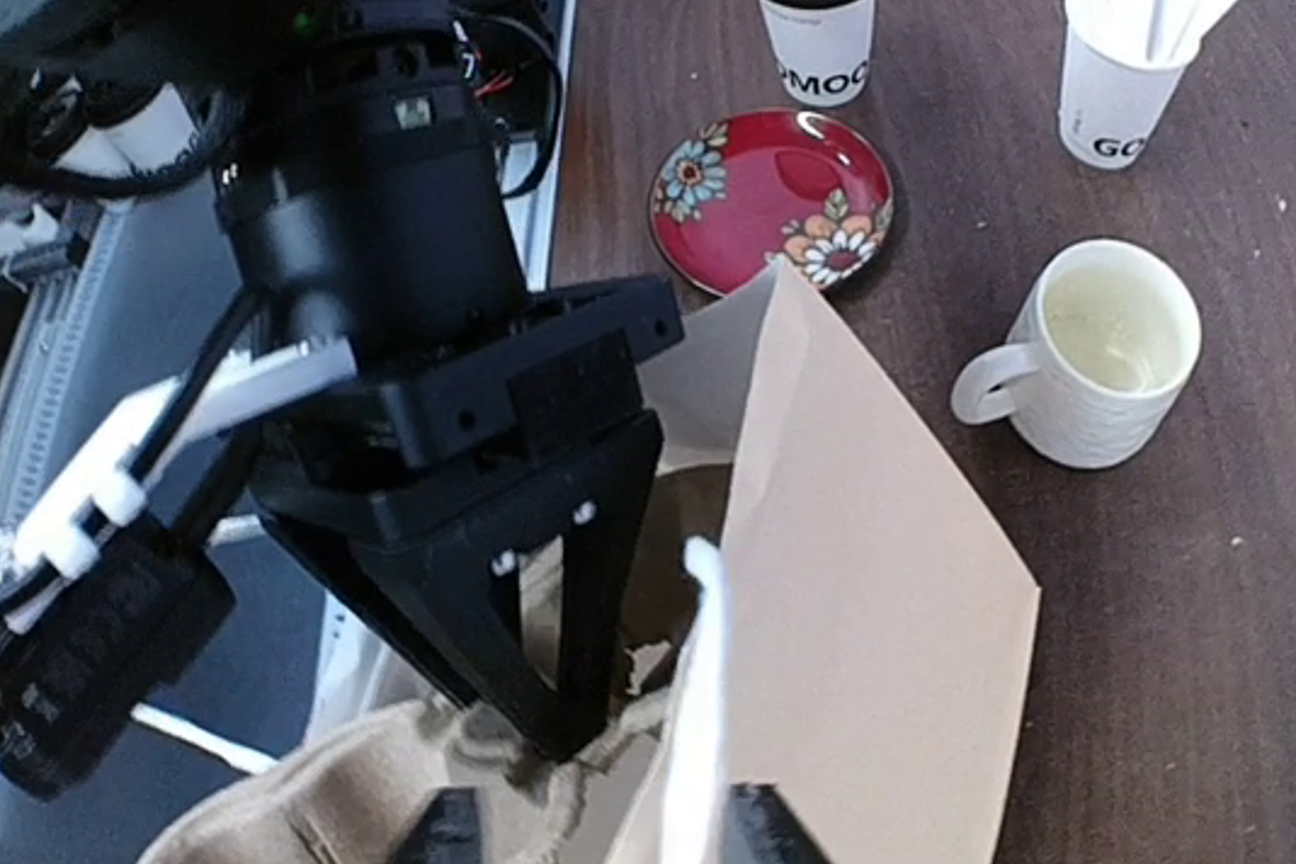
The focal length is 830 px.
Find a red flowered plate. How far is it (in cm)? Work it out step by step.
Location: (765, 185)
Edges: (650, 209), (892, 192)
Size in pixels = √((892 − 650)² + (209 − 192)²) = 243 px
Physical size ≈ 15.7 cm
Distance from the camera = focal length × physical size ÷ size in pixels = 830 × 15.7 ÷ 243 = 53.6 cm
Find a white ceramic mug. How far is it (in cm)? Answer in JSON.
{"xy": [1105, 319], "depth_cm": 39.1}
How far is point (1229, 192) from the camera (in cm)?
43.8
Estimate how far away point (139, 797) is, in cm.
45.6
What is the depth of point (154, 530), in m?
0.121
